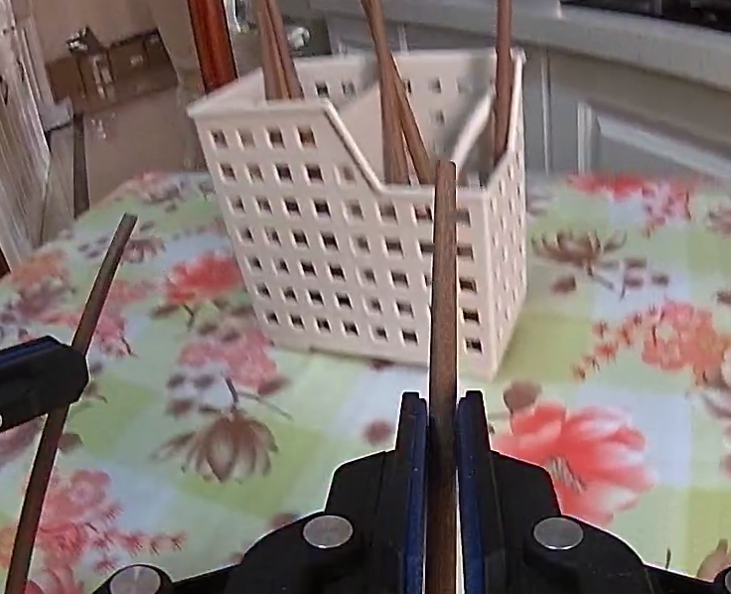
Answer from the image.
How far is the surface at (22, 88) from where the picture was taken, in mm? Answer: 2802 mm
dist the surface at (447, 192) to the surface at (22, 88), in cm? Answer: 341.0 cm
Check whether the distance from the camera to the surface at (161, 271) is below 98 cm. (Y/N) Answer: Y
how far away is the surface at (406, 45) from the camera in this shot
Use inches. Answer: 41.5 in
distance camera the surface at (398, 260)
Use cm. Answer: 28.4 cm
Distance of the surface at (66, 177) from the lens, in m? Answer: 3.158 m
